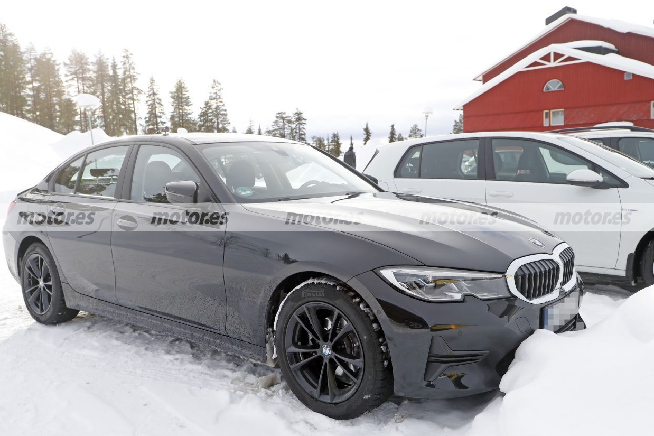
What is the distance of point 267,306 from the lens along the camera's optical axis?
2.78 m

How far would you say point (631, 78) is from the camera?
24832 mm

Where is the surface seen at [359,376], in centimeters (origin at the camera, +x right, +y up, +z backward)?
(16, -79, -250)

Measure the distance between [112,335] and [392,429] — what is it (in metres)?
2.53

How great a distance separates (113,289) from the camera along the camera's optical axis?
3637mm

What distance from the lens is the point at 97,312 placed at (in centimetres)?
386

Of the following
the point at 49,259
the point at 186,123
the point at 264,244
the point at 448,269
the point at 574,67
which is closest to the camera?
the point at 448,269

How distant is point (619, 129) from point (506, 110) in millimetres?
23089

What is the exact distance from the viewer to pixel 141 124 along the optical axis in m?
62.5

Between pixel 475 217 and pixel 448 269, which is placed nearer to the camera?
pixel 448 269

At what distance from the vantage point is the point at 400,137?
62.8 metres

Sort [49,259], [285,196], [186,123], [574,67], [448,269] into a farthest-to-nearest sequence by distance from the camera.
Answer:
[186,123]
[574,67]
[49,259]
[285,196]
[448,269]

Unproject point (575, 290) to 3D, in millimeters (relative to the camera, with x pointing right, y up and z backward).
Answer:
(1421, -417, -2850)

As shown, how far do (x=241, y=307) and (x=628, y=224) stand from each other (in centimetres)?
367

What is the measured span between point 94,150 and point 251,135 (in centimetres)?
134

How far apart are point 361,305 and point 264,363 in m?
0.83

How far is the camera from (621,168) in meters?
4.75

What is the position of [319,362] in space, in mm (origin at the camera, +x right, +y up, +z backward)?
(-40, -805, -2765)

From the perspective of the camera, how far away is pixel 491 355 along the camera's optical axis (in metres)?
2.35

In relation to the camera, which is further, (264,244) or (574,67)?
(574,67)

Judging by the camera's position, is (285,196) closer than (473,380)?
No

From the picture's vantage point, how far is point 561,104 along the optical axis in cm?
2713

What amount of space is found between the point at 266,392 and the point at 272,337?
1.26 feet
